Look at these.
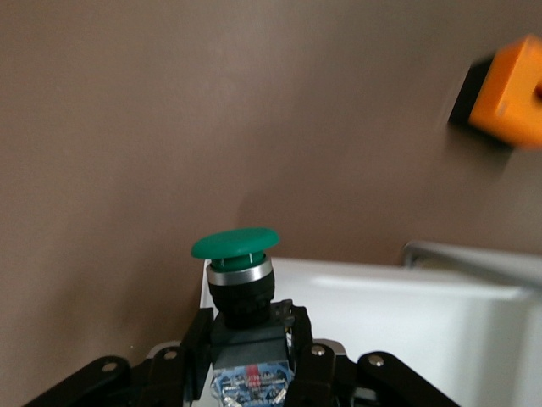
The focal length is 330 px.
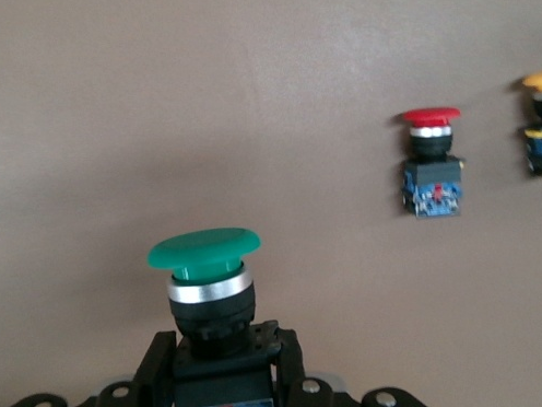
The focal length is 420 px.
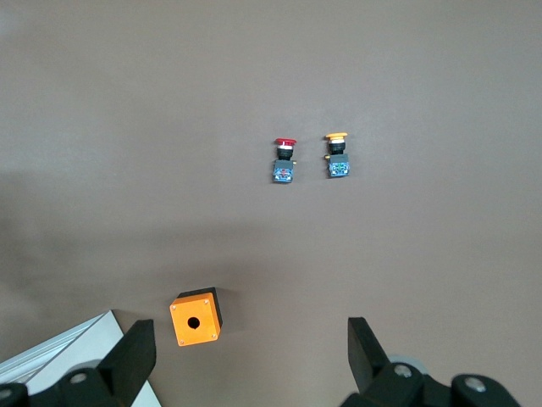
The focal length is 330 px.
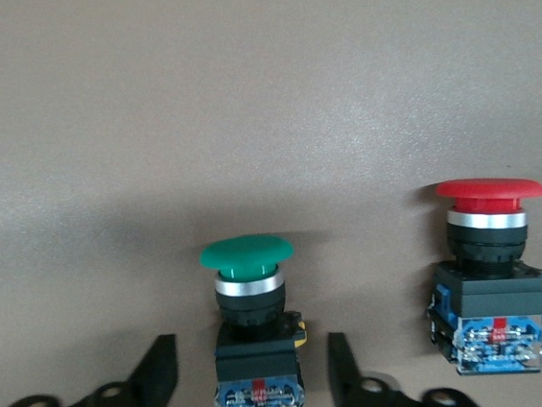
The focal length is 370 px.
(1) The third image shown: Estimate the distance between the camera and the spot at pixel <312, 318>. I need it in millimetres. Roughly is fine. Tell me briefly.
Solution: Somewhere near 640 mm.
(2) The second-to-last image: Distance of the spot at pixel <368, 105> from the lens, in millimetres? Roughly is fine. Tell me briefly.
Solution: Maybe 596 mm.
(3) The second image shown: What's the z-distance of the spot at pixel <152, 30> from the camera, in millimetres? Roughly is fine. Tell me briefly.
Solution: Depth: 299 mm.
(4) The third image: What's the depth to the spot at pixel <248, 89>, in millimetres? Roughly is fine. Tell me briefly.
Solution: Estimated at 595 mm.
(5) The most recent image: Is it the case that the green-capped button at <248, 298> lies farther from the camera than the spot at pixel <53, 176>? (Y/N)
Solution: N
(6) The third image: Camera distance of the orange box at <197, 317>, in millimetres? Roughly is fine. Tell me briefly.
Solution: 572 mm.
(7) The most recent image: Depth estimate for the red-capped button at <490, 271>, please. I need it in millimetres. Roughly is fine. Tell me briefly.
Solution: Roughly 143 mm from the viewpoint.
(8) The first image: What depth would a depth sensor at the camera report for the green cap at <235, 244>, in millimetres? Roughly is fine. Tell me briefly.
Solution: Looks like 138 mm.
